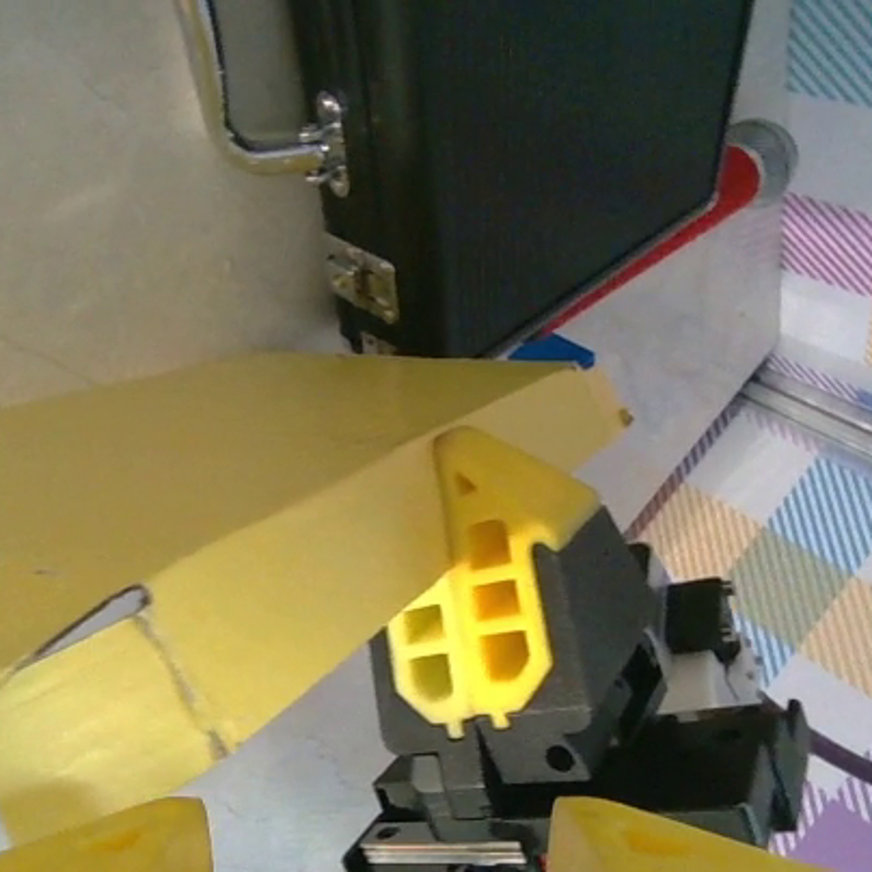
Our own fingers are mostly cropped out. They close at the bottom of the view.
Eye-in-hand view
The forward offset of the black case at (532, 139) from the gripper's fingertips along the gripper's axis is ten inches.
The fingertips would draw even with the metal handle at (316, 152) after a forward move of ten inches.
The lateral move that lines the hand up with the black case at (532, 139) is two inches to the right.
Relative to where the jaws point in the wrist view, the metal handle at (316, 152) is two inches up.
